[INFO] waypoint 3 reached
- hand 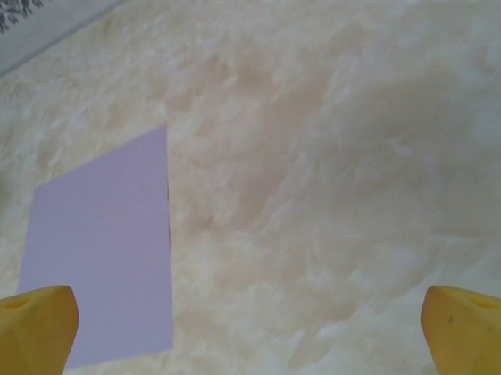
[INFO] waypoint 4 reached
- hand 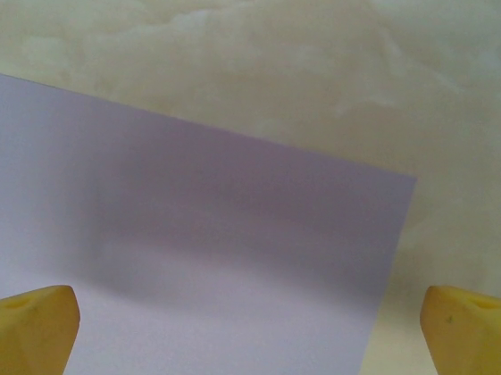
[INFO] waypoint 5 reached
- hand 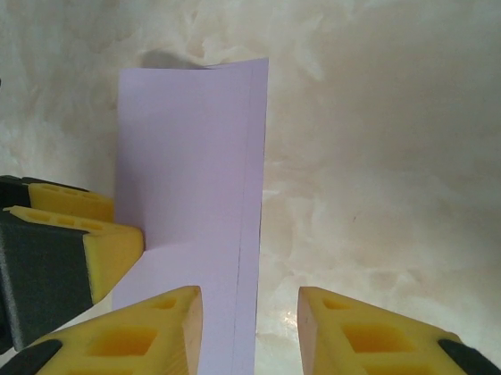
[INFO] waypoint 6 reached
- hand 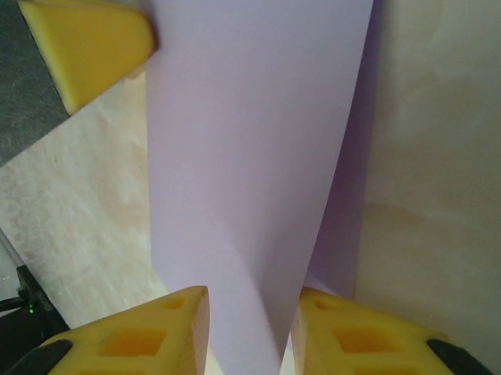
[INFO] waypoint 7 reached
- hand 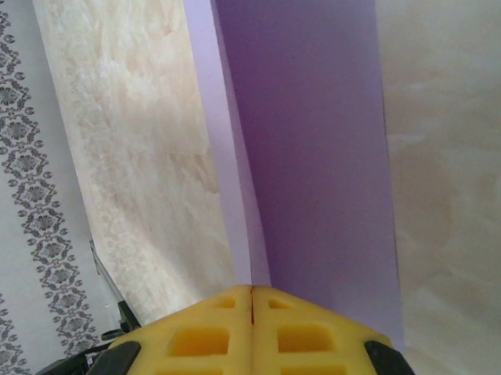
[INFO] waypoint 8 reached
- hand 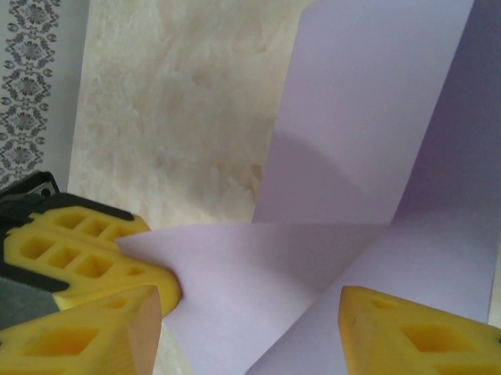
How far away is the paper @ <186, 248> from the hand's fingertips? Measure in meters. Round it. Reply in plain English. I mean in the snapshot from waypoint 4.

Straight-line range from the fingertips to the paper @ <186, 248>: 0.03m.

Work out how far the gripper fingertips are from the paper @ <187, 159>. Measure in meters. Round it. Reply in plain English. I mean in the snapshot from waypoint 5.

Straight-line range from the fingertips to the paper @ <187, 159>: 0.11m.

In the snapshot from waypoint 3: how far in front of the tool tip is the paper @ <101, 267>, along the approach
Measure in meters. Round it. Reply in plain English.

The paper @ <101, 267> lies ahead of the gripper tips, along the gripper axis, by 0.17m.

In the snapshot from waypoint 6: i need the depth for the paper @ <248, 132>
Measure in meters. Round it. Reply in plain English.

Seen from the camera, the paper @ <248, 132> lies at a depth of 0.11m.

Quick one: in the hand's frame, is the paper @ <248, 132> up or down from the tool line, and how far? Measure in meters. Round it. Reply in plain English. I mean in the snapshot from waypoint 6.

In the gripper frame, the paper @ <248, 132>'s up/down displacement from the approach line is 0.04m up.

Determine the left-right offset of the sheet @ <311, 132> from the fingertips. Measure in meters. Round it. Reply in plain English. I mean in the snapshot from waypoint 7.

Seen from the wrist camera, the sheet @ <311, 132> is offset from the fingertips by 0.02m to the right.

